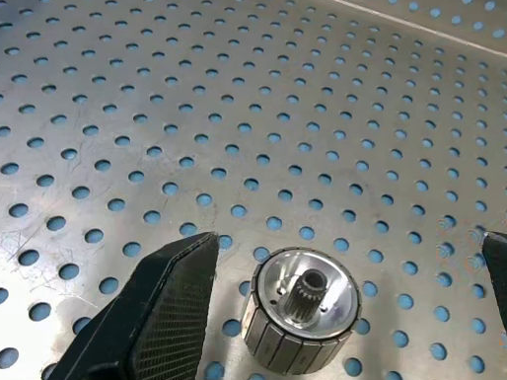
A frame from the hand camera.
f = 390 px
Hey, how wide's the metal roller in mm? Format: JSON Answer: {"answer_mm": 35}
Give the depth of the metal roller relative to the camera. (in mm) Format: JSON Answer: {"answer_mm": 115}
